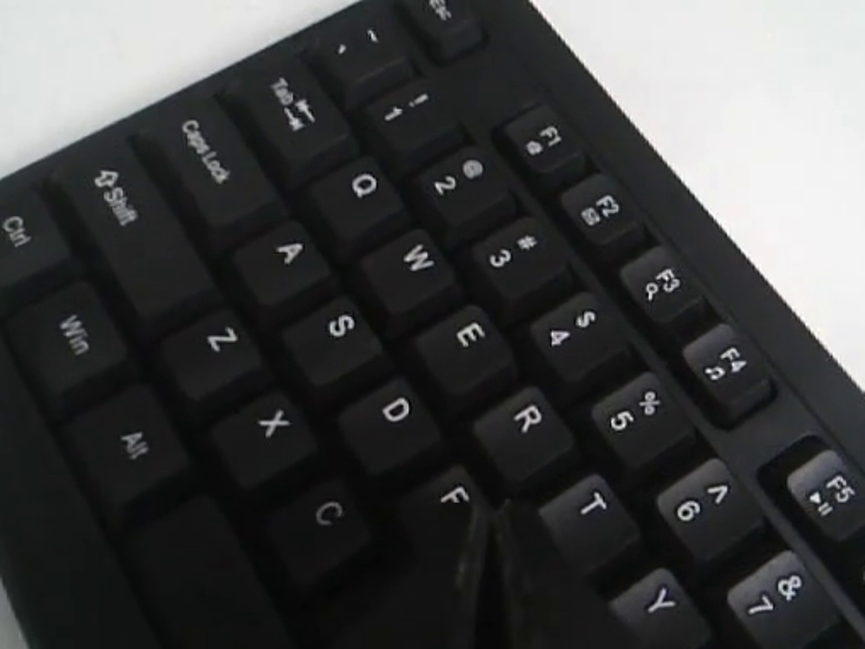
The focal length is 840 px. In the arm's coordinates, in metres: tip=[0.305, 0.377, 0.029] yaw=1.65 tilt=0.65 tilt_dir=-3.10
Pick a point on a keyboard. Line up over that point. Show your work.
Keyboard: at (385, 278)
Where the gripper would land: (481, 610)
Offset right in the picture ~ -0.017 m
Offset up in the picture ~ 0.060 m
Picture right, in the arm's axes = (cos(yaw), sin(yaw)) = (cos(1.65), sin(1.65)) = (-0.079, 0.997)
Picture up, in the arm's axes = (-sin(yaw), cos(yaw)) = (-0.997, -0.079)
Move = offset right * picture right + offset up * picture up = -0.017 * (-0.079, 0.997) + 0.060 * (-0.997, -0.079) = (-0.058, -0.022) m
Target = tip + move = (0.305, 0.377) + (-0.058, -0.022) = (0.247, 0.355) m
Length of the move = sqrt((-0.058)**2 + (-0.022)**2) = 0.062 m
Lined up before moving (within 0.02 m)? 0.062 >= 0.02, so no
